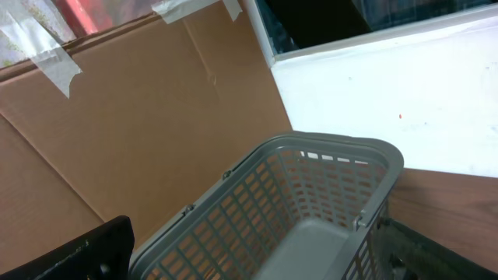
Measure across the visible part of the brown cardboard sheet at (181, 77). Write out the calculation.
Actual size ≈ 58.1 cm
Edges: (58, 172), (250, 25)
Size in pixels = √((250 − 58)² + (172 − 25)²) = 242 px
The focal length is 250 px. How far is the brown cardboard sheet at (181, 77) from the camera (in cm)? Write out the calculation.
Distance from the camera = focal length × actual size ÷ size in pixels = 250 × 58.1 ÷ 242 = 60.0 cm
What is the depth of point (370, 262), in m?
0.36
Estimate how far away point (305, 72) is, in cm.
73.3
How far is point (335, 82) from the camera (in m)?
0.69
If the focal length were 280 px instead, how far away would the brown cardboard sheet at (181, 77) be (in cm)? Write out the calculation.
Distance from the camera = focal length × actual size ÷ size in pixels = 280 × 58.1 ÷ 242 = 67.2 cm
